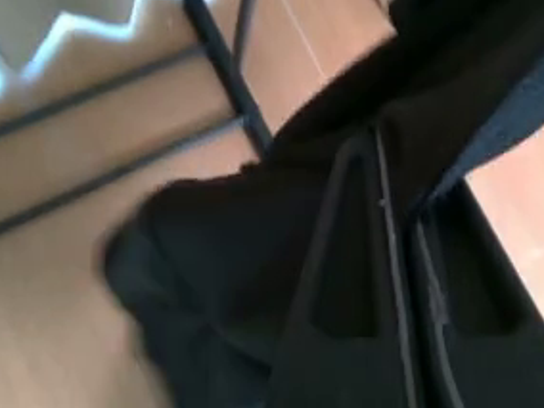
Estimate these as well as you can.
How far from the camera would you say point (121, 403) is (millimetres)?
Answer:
1165 millimetres
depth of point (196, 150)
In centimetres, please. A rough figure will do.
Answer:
125 centimetres
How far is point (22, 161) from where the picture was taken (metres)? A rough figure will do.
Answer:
1.22 metres
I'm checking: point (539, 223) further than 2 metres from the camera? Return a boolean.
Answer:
false
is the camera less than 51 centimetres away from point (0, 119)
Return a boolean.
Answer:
false
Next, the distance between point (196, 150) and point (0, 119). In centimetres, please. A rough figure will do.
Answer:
36 centimetres
